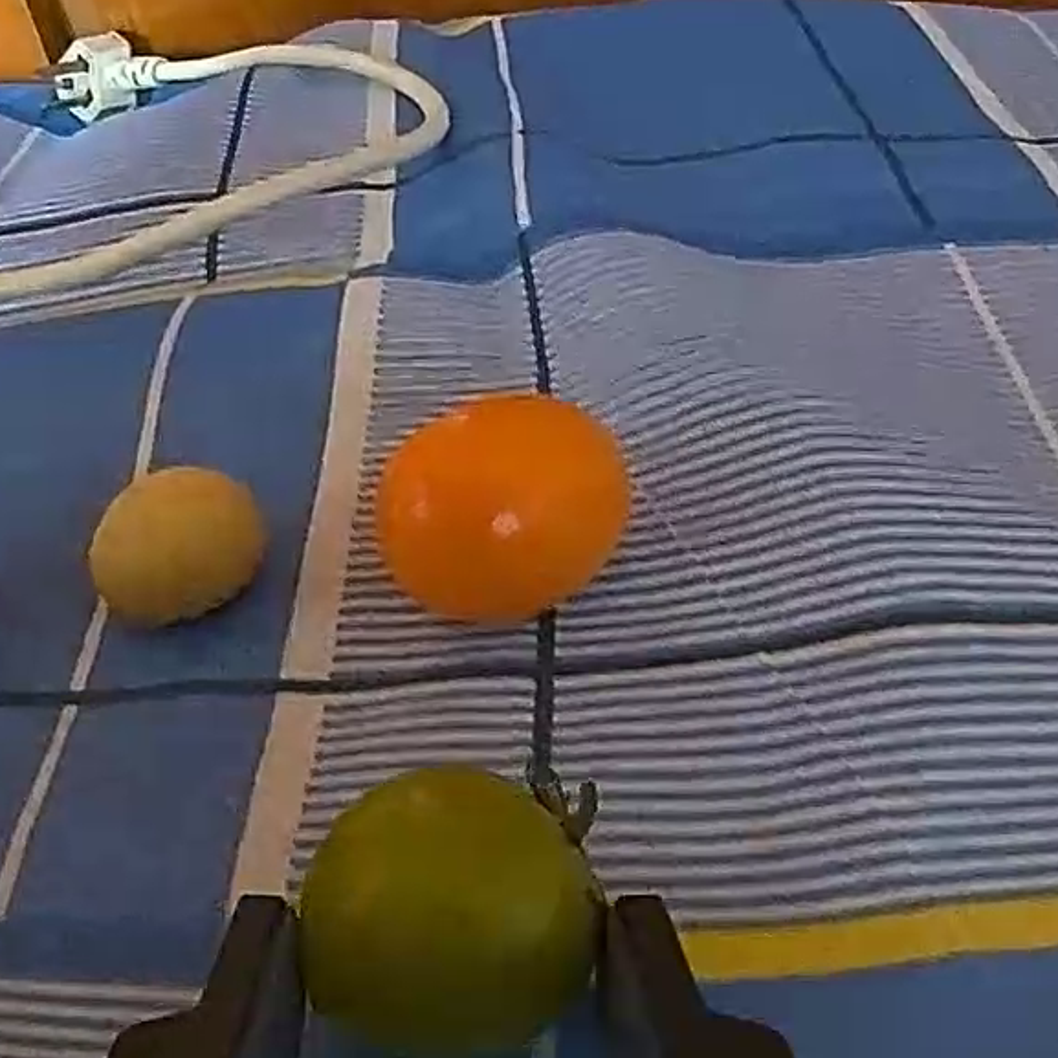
How far from the small yellow fruit near <180, 541> is the orange fruit near <506, 499>? Give it in centimeters.
5.4
Estimate the green fruit near <446, 904>'s real width, not how big it looks in the image. Give it in centimeters.
3.1
The small yellow fruit near <180, 541>: how wide? Give it in centimeters.
3.0
Could you tell me whether the orange fruit near <506, 499> would fit into a gap 2 centimetres wide? (Y/N)
N
